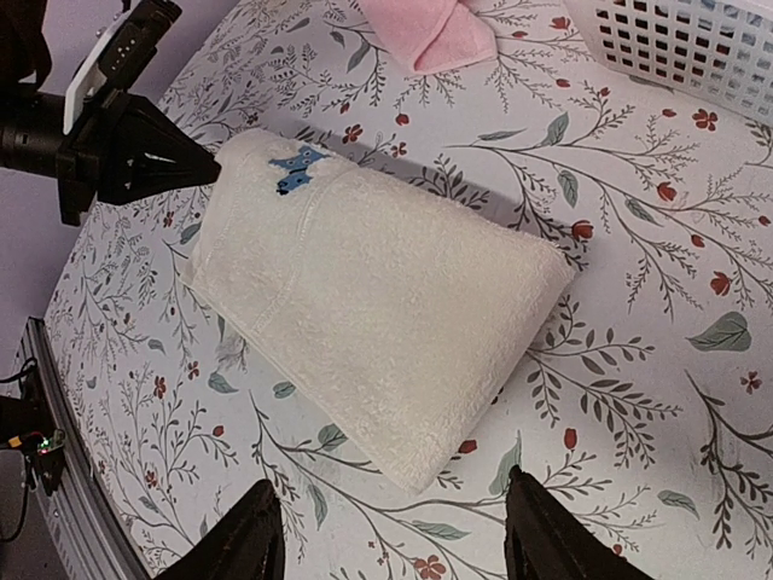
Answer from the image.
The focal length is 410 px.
### Compute the x-y correction (end-effector frame, no approach) needed to point the gripper at the basket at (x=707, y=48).
6 in right; 5 in up

### fingers to the towel at (x=399, y=305) how far
5 in

### Tell me the distance from the viewpoint to the basket.
5 in

